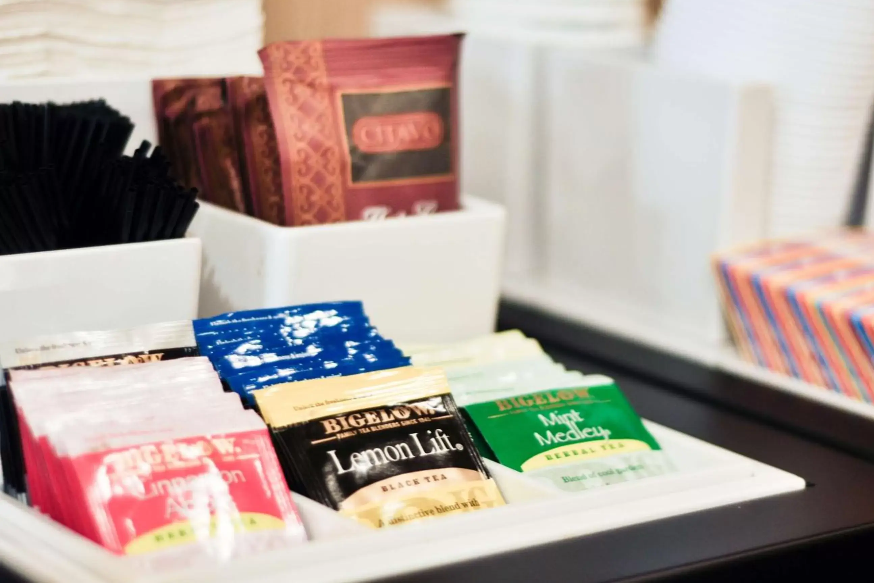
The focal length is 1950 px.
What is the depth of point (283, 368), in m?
0.67
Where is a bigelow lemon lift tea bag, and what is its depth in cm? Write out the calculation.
Location: (380, 446)
Endpoints: (258, 406), (495, 485)
Size in the image = sqrt((495 - 258)^2 + (485 - 406)^2) = 250 px
Actual size: about 8.3 cm
Depth = focal length * actual size / size in the image = 1950 * 8.3 / 250 = 64.7 cm
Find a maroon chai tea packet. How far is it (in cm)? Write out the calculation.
Location: (366, 125)
Endpoints: (274, 125), (457, 127)
Size in the image = sqrt((457 - 274)^2 + (127 - 125)^2) = 183 px
Actual size: about 7.1 cm
Depth = focal length * actual size / size in the image = 1950 * 7.1 / 183 = 75.7 cm
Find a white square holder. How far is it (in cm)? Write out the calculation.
Location: (363, 267)
Endpoints: (205, 258), (499, 276)
Size in the image = sqrt((499 - 205)^2 + (276 - 258)^2) = 295 px
Actual size: about 11.5 cm
Depth = focal length * actual size / size in the image = 1950 * 11.5 / 295 = 76.0 cm
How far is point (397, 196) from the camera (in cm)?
77.0
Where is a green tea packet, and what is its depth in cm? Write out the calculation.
Location: (569, 434)
Endpoints: (468, 416), (666, 454)
Size in the image = sqrt((666 - 468)^2 + (454 - 416)^2) = 202 px
Actual size: about 7.2 cm
Depth = focal length * actual size / size in the image = 1950 * 7.2 / 202 = 69.5 cm
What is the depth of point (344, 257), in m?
0.75
